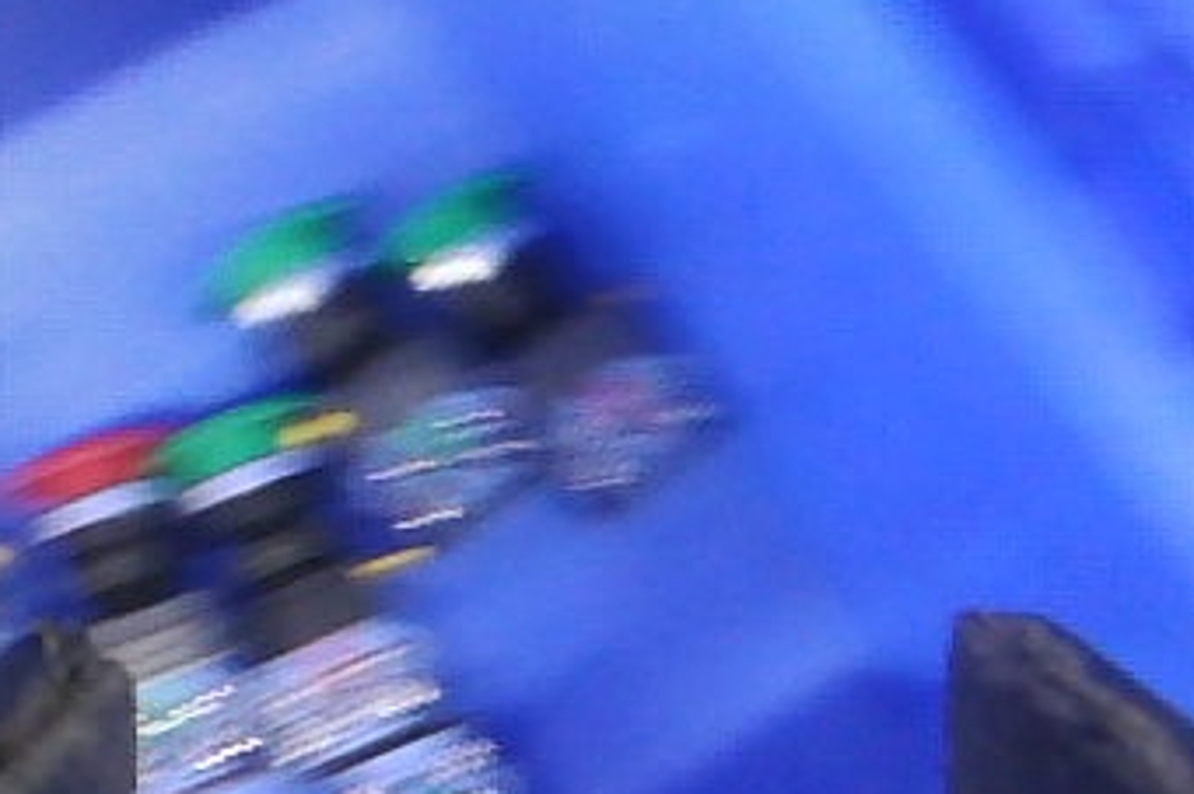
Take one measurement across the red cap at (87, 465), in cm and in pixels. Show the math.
Actual size ~ 3.3 cm
Endpoints: (6, 493), (165, 440)
Apparent size = sqrt((165 - 6)**2 + (493 - 440)**2) = 168 px
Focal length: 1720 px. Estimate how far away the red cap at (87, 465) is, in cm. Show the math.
Depth = focal length * actual size / apparent size = 1720 * 3.3 / 168 = 33.8 cm
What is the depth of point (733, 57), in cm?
28.3
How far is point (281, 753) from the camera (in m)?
0.35
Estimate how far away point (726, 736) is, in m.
0.38
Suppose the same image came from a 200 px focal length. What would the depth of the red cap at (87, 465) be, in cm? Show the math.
Depth = focal length * actual size / apparent size = 200 * 3.3 / 168 = 3.9 cm
